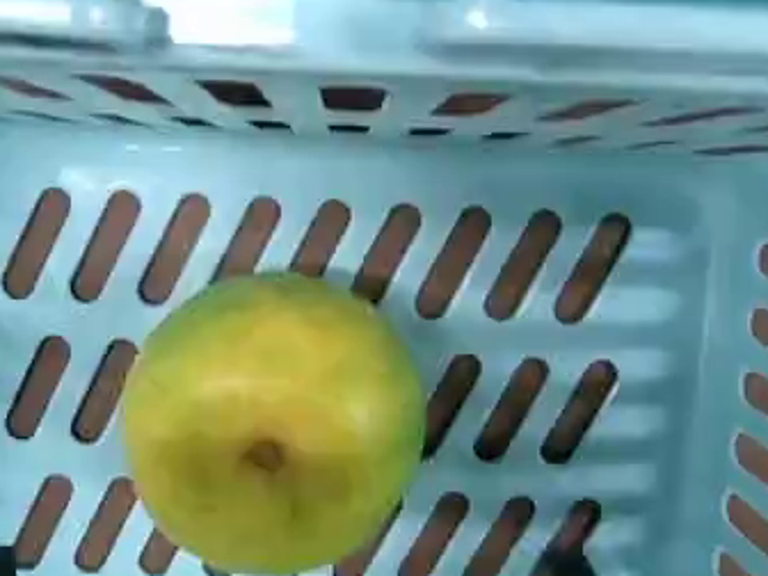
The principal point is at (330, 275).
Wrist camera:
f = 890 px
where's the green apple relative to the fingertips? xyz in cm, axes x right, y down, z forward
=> (-0.5, -1.5, 6.2)
